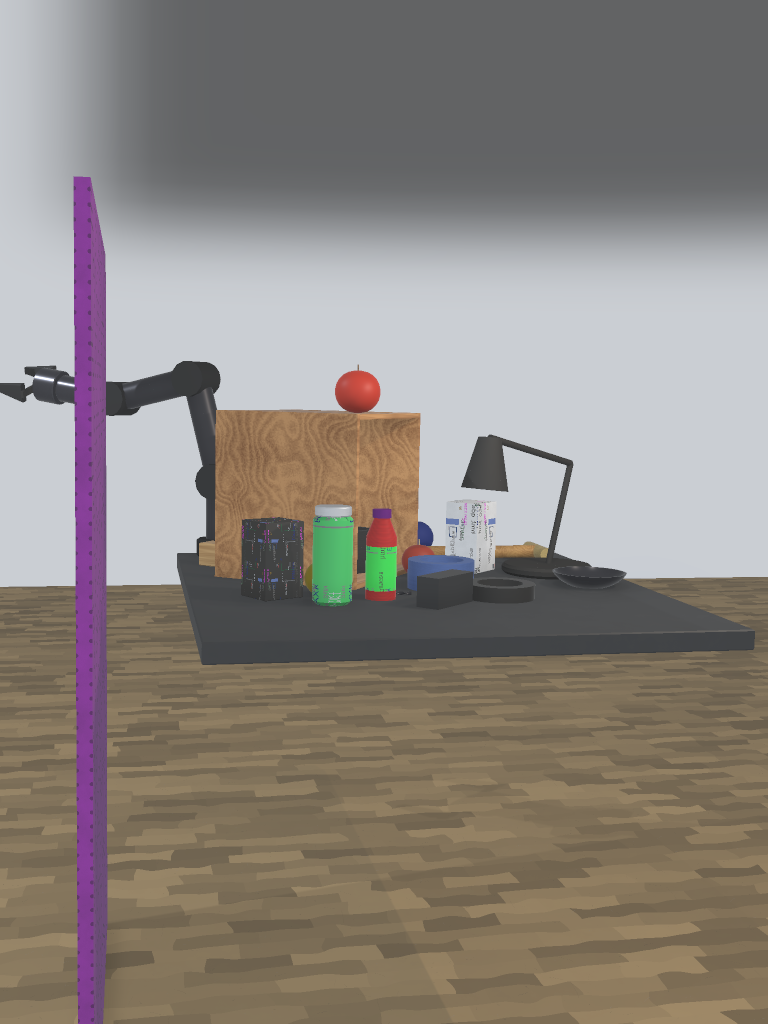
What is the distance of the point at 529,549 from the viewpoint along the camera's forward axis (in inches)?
93.41

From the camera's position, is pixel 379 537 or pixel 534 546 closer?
pixel 379 537

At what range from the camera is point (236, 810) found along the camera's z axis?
307.7 cm

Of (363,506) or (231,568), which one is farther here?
(363,506)

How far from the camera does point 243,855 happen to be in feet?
9.12

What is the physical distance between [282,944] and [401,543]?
0.84 meters

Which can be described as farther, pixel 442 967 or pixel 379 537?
pixel 442 967

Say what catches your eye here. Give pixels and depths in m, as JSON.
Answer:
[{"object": "bowl", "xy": [589, 571], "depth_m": 2.096}]

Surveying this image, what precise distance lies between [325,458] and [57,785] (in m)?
1.73

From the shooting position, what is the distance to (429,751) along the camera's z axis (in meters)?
3.62

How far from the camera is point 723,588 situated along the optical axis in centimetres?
688.4

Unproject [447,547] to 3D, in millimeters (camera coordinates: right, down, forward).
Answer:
(117, 66, 2185)

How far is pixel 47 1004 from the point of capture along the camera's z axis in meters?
2.09

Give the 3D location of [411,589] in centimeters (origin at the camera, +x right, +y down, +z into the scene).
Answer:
(4.6, 12.9, 196.7)

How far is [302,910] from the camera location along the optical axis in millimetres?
2492

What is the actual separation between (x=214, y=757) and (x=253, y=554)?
1.82 metres

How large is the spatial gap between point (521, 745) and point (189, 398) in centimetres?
188.8

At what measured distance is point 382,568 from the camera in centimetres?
184.8
